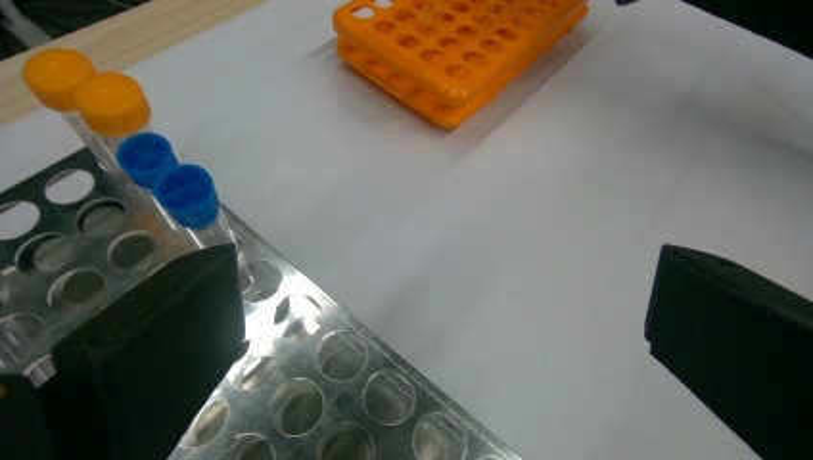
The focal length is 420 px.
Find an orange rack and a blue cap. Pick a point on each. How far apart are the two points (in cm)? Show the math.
Orange rack: pixel (441, 50), depth ≈ 29.9 cm
Blue cap: pixel (148, 158), depth ≈ 13.5 cm
Offset in the image plane ≈ 15.3 cm
Depth offset = 29.9 − 13.5 = 16.4 cm
Distance = √(offset in the image plane² + depth offset²) = √(15.3² + 16.4²) = 22.4 cm
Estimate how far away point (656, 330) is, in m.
0.08
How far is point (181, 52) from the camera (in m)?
0.34
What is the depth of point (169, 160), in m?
0.14
